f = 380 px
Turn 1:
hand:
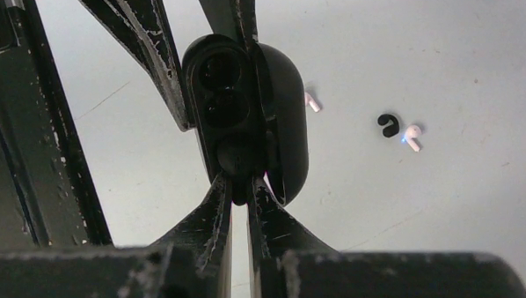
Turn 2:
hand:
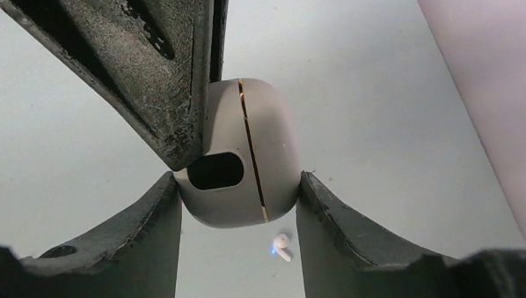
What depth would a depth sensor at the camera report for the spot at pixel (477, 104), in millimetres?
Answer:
547
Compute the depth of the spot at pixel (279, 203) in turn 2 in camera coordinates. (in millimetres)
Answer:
131
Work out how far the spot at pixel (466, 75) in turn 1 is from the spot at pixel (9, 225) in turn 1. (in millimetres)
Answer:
548
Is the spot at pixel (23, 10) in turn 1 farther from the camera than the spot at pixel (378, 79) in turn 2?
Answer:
No
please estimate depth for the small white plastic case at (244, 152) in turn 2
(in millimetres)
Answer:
122
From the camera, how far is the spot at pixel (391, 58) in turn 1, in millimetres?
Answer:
435
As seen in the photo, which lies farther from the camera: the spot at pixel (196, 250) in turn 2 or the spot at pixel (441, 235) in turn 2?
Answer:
spot at pixel (441, 235) in turn 2
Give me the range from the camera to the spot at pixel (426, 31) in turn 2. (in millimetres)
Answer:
545
